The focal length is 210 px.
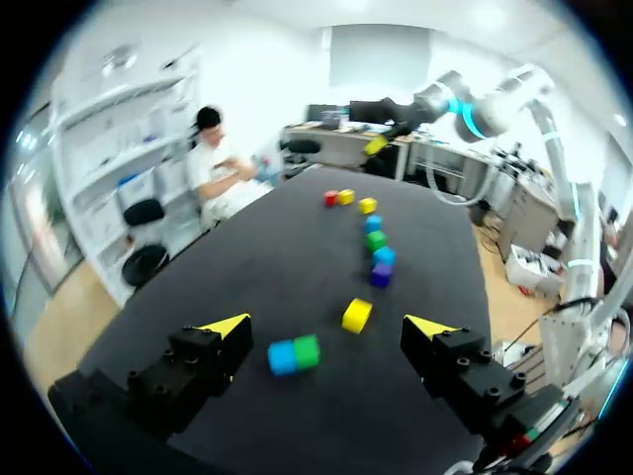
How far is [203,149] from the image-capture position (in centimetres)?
115.6

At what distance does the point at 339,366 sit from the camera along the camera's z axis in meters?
0.25

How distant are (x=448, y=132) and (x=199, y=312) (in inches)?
125.85

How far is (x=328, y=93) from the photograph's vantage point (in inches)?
118.80

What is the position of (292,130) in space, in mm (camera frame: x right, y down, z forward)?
(-488, -1611, 2658)

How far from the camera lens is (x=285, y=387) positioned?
0.22 metres

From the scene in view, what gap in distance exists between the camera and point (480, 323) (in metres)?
0.28

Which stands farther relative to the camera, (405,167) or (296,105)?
(296,105)

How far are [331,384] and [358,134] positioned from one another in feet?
8.50

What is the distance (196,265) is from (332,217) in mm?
370

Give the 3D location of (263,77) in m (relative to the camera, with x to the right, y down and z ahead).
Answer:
(-0.772, -2.027, 1.885)

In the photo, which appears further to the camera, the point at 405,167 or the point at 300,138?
the point at 300,138

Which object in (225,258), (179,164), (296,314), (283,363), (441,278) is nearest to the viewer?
(283,363)

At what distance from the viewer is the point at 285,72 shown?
7.035 ft

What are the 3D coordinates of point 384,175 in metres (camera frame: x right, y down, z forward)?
(0.692, -0.797, 2.335)

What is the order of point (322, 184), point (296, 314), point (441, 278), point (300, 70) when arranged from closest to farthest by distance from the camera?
point (296, 314) → point (441, 278) → point (322, 184) → point (300, 70)

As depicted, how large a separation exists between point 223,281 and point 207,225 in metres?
1.26

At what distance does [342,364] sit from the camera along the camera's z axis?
25.3cm

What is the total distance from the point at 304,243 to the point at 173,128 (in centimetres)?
142.7

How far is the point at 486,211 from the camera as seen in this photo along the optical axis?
1.96 m

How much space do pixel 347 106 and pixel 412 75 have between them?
123.9cm

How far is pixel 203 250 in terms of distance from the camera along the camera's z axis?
0.44 m

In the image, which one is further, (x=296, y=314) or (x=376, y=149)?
(x=376, y=149)
